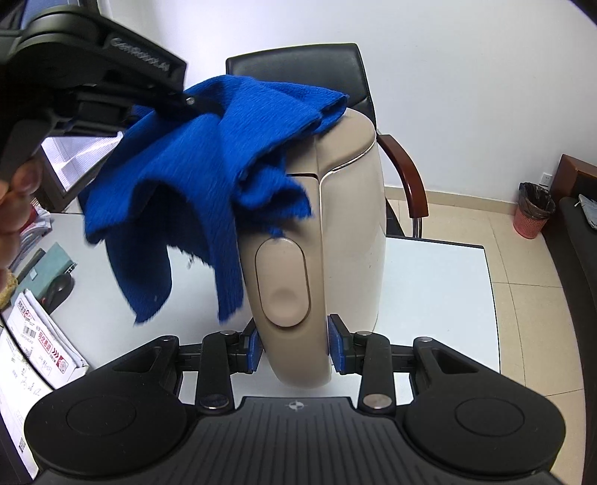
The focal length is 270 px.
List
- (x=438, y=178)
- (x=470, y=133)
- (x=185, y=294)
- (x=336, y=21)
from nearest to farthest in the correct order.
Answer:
(x=185, y=294)
(x=336, y=21)
(x=470, y=133)
(x=438, y=178)

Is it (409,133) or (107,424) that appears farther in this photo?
(409,133)

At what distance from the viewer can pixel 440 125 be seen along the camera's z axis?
4.390 ft

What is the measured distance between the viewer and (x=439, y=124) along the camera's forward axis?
133.8cm

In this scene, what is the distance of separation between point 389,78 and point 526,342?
1.48 meters

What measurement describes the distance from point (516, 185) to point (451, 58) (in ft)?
3.17

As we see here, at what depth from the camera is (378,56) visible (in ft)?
3.77

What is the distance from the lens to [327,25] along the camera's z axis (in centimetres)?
108.0

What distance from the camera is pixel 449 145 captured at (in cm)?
141.1

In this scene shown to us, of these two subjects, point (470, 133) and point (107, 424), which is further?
point (470, 133)

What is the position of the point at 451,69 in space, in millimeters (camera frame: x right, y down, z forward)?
(829, -1002, 1066)

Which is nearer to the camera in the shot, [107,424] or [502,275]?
[107,424]

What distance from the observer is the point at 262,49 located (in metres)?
1.25

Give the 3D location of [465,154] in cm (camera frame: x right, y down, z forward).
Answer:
(104.5, -63.5, 141.3)

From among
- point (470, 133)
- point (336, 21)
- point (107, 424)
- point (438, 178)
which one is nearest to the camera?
point (107, 424)

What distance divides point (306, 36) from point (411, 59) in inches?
22.51

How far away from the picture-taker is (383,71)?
47.53 inches

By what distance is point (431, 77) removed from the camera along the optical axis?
114.4 cm

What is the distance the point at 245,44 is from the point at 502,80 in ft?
4.83

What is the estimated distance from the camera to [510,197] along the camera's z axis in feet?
4.89

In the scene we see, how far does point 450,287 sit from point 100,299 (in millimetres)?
467

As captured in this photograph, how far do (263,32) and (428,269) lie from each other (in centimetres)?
156.2

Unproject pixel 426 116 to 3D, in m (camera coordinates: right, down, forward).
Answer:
(0.745, -0.803, 1.327)
